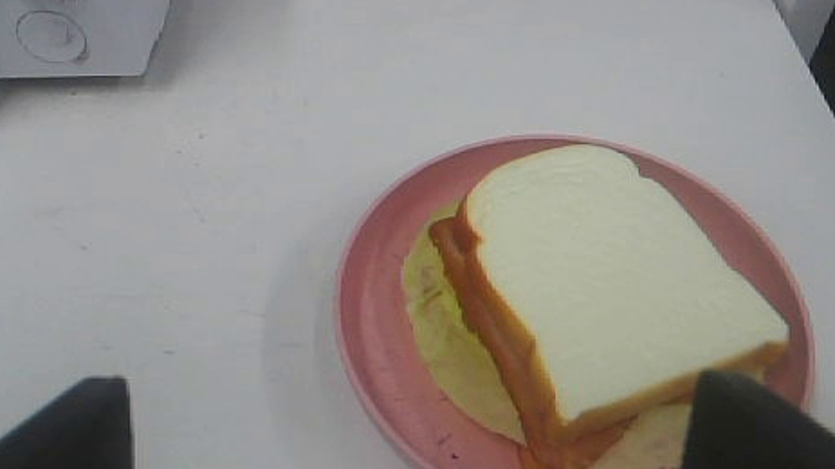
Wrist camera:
### How far are the tips of the gripper jaws from the sandwich at (x=608, y=296)? No need to be exact.
268 millimeters

### In gripper-forward terms, how far away is the plate at (x=376, y=331) from the tips? No need to be exact.
265 millimeters

